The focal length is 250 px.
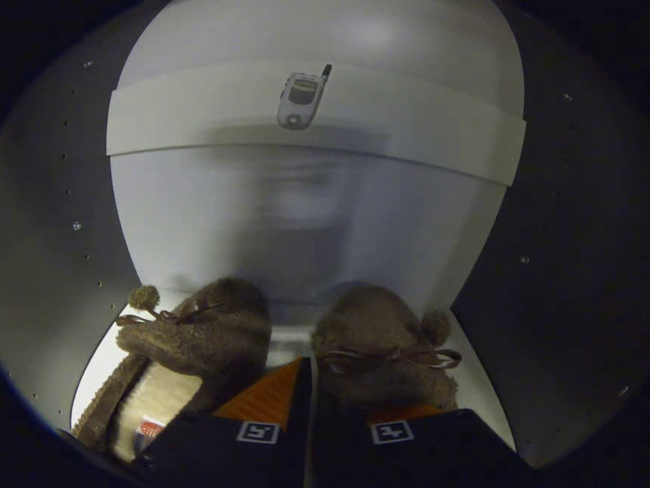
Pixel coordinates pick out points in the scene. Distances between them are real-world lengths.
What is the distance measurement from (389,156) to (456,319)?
0.625ft

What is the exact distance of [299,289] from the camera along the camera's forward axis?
212mm

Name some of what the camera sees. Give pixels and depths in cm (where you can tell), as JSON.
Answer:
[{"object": "shelf", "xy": [181, 116], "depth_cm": 12.7}, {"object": "shoe cabinet", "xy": [30, 222]}]

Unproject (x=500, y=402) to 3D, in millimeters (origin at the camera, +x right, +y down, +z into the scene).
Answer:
(139, 143, 118)

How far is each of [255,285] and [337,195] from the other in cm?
11.2

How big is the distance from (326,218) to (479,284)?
0.506ft

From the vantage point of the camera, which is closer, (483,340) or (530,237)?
(530,237)

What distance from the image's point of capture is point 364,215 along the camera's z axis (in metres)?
0.174

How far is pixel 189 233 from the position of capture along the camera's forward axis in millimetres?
178

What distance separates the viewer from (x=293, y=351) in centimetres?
16.5

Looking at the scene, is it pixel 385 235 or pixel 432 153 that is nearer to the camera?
pixel 432 153

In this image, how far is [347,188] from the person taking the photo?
163 millimetres

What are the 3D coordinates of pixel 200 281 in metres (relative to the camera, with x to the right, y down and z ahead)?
(-0.115, 0.038, 0.206)

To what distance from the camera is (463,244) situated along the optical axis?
0.626 feet

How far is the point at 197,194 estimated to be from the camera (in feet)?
0.527

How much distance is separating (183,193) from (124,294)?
0.135 metres

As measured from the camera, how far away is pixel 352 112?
5.31 inches
